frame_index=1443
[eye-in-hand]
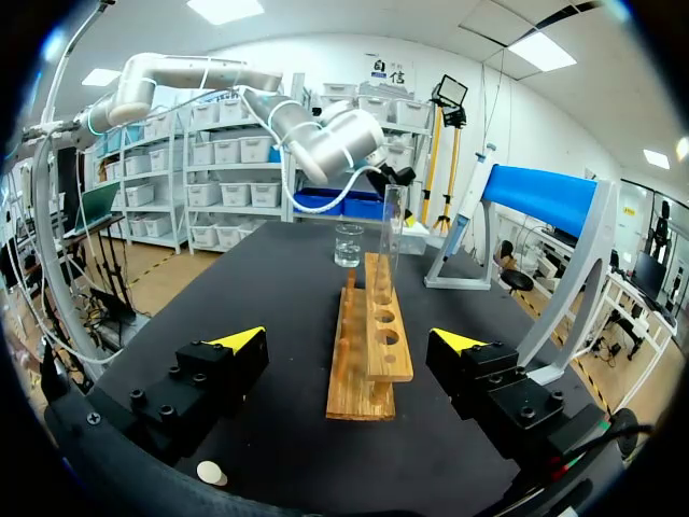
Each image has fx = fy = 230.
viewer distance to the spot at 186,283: 1.60 m
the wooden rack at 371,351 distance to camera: 0.17 m
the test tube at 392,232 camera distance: 0.21 m
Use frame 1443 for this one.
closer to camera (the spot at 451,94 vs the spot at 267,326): the spot at 267,326
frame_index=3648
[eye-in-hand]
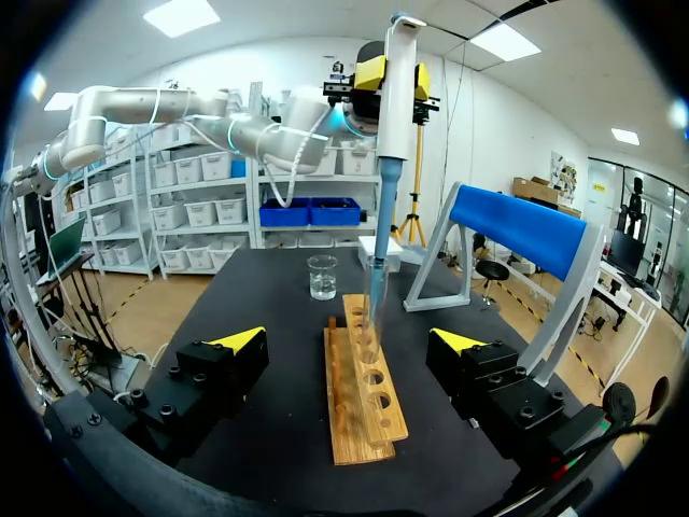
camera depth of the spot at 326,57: 1.76 m
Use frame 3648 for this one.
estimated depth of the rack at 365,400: 0.18 m
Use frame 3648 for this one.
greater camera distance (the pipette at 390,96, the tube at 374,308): the tube
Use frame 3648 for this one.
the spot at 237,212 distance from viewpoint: 1.84 m
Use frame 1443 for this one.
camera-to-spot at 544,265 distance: 2.03 m
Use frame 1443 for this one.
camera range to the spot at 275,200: 1.96 m
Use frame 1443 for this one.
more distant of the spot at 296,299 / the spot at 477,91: the spot at 477,91
